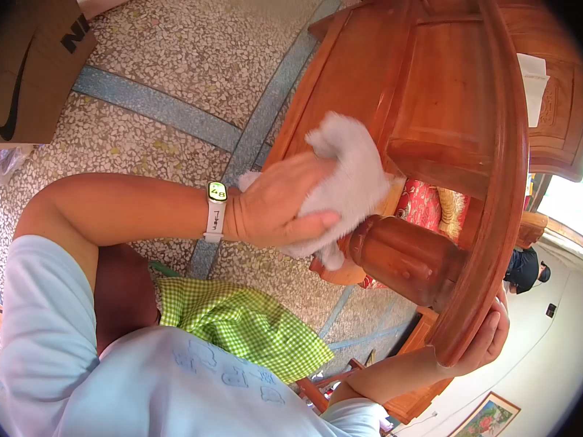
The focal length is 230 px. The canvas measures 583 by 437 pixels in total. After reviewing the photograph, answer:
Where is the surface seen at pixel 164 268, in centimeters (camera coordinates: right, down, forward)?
(-35.9, 14.4, 55.5)

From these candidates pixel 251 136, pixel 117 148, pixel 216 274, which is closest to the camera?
pixel 117 148

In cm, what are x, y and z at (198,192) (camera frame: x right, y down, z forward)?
(-9.6, -2.8, 21.7)

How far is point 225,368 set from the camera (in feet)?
0.694

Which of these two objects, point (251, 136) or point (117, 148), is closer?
point (117, 148)

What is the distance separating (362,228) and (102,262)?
0.291 meters

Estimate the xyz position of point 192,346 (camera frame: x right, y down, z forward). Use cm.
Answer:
(-11.1, 14.7, 20.9)

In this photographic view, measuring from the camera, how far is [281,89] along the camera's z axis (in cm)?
58.3

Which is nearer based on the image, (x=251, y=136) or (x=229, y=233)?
(x=229, y=233)

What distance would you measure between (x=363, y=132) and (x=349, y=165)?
0.134 ft

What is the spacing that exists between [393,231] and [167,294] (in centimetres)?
37.7

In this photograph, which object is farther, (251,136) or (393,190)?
(251,136)

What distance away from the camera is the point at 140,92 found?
0.382 metres

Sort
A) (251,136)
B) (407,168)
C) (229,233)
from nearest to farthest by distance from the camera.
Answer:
(229,233)
(407,168)
(251,136)

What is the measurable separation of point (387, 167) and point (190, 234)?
0.818 feet

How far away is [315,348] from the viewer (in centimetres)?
41.8

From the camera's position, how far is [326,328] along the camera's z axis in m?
1.115

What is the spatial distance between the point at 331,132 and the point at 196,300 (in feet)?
1.298

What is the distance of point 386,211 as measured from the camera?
29.7 centimetres

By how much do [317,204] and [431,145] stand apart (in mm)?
162

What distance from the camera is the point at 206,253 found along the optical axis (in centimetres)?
61.1

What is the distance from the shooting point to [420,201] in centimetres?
34.8

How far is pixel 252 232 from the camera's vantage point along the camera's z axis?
22.3 cm
